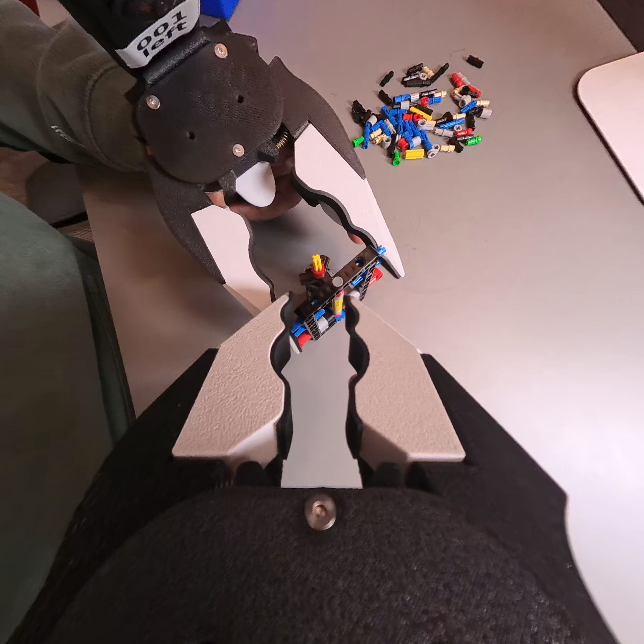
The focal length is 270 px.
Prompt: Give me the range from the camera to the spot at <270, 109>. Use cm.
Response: About 13.8 cm.

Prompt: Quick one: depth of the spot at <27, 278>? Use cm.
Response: Depth: 18.2 cm.

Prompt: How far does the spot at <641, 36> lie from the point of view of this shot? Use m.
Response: Approximately 0.270 m.

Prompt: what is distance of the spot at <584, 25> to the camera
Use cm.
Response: Close to 27.5 cm.

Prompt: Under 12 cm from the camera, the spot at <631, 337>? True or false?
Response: false

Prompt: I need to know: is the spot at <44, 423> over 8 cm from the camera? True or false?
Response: true

